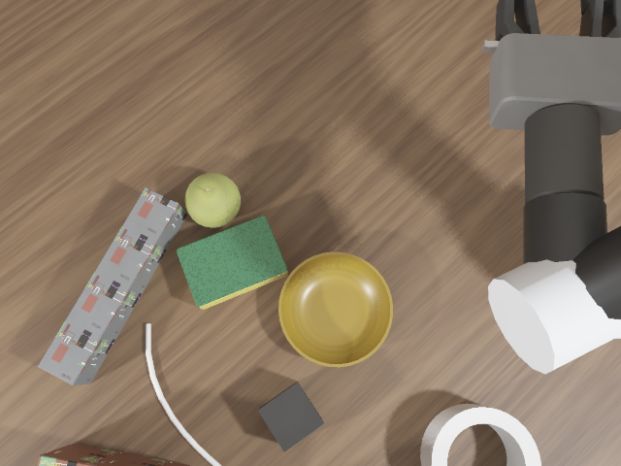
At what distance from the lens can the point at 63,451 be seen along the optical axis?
1.671 feet

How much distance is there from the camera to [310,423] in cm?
51.8

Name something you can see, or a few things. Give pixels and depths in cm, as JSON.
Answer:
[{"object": "block", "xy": [290, 416], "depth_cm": 51.9}, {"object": "box", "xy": [114, 289], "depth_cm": 54.4}]

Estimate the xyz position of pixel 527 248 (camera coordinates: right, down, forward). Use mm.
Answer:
(153, 11, 376)

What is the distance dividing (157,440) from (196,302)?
0.489ft

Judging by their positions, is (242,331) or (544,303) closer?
(544,303)

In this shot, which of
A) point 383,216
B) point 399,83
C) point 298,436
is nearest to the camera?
point 298,436

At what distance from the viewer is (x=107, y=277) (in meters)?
0.546

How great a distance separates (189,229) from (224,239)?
6.0 cm

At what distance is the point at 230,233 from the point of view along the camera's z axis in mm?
573

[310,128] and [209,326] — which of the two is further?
[310,128]

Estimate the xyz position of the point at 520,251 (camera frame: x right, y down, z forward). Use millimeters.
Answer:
(241, 22, 612)

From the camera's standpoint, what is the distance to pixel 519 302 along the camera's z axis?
1.135 feet

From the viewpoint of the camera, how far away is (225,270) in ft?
1.848

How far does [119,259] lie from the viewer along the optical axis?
55.1 cm

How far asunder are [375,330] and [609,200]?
12.74 inches

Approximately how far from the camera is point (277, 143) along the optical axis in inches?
25.06

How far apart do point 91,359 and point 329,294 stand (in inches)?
10.02
